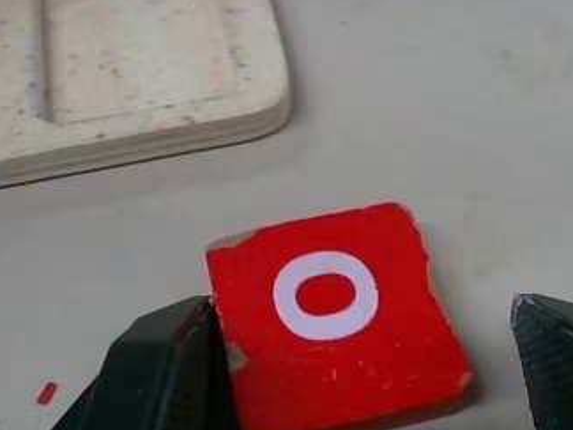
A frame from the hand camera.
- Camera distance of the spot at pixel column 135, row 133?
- 11.1 centimetres.
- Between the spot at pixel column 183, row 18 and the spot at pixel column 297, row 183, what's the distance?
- 4.0 centimetres.
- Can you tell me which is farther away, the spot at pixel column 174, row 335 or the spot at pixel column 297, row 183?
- The spot at pixel column 297, row 183.
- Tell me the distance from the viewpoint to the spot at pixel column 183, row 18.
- 12.6 centimetres.
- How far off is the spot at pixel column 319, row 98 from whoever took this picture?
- 11.8 centimetres.
